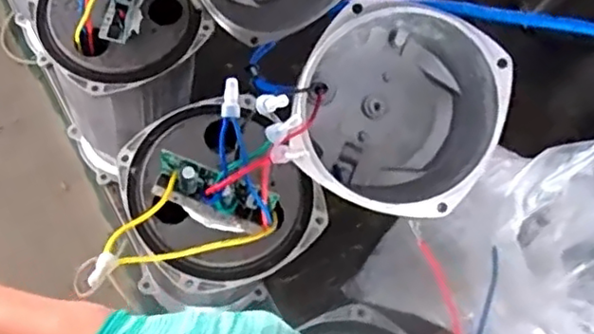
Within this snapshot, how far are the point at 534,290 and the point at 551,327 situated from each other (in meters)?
0.030

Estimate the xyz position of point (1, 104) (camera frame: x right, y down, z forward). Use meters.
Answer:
(-0.804, -0.171, 1.546)

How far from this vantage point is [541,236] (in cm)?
59.8

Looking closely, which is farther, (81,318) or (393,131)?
(393,131)

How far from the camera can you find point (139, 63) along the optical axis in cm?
45.5

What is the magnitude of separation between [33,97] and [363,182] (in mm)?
1311

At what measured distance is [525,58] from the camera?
877 mm

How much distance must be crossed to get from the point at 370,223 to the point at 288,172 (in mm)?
269

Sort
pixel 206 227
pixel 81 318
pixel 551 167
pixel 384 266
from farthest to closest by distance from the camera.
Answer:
pixel 384 266 → pixel 551 167 → pixel 206 227 → pixel 81 318

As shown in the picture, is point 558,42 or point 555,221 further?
point 558,42

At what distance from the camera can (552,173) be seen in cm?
55.8

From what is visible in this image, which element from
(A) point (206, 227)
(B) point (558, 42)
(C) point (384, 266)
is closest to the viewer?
(A) point (206, 227)

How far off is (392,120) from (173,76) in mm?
176

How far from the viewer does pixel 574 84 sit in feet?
2.867

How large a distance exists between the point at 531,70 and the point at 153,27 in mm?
583

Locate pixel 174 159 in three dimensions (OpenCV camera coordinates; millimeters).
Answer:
(-82, -5, 399)

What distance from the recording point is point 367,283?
62.4 cm

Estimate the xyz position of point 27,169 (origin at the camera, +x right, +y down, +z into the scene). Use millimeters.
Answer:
(-708, 6, 1505)

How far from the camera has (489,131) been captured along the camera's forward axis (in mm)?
441

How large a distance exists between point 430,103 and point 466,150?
59mm

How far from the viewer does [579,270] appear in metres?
0.566

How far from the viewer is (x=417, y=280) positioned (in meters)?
0.603

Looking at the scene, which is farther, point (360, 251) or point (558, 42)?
point (558, 42)
